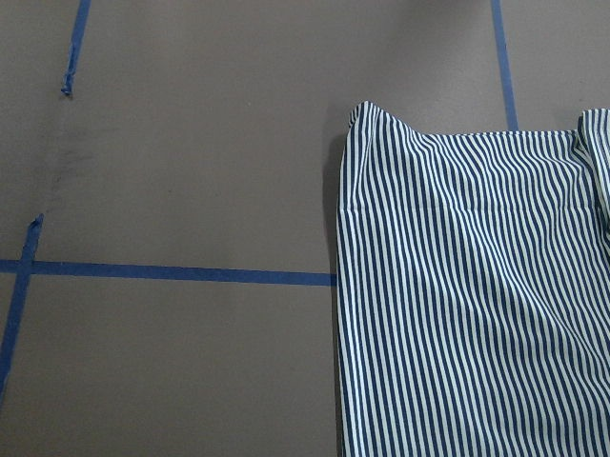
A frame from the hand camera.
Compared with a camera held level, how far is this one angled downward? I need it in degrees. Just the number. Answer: 71
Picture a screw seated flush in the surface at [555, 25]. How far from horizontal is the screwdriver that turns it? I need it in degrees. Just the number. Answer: 90
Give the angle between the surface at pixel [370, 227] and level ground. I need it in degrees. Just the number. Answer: 12
